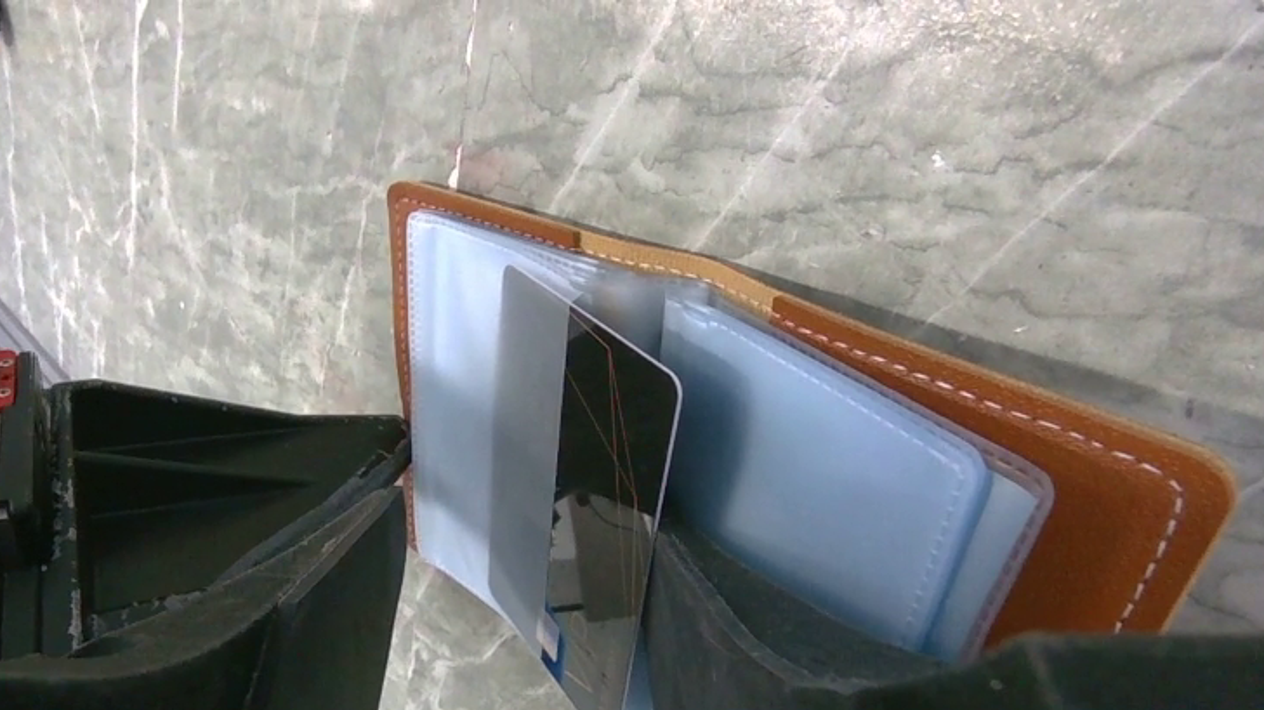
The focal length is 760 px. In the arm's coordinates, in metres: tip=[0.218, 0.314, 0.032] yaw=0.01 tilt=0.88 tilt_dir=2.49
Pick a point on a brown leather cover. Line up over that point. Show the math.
Brown leather cover: pixel (1143, 486)
Where the gripper would land: (528, 502)
Offset right in the picture ≈ 0.091 m
Offset up in the picture ≈ 0.032 m
Picture right, in the arm's axes = (cos(yaw), sin(yaw)) = (cos(0.01), sin(0.01)) = (1.000, 0.010)
Picture up, in the arm's axes = (-sin(yaw), cos(yaw)) = (-0.010, 1.000)
Move = offset right × picture right + offset up × picture up = 0.091 × (1.000, 0.010) + 0.032 × (-0.010, 1.000) = (0.091, 0.033) m
New position = tip + move = (0.218, 0.314) + (0.091, 0.033) = (0.309, 0.347) m
Length of the move = √(0.091² + 0.033²) = 0.097 m
Already lined up (within 0.02 m)? 0.097 ≥ 0.02, so no
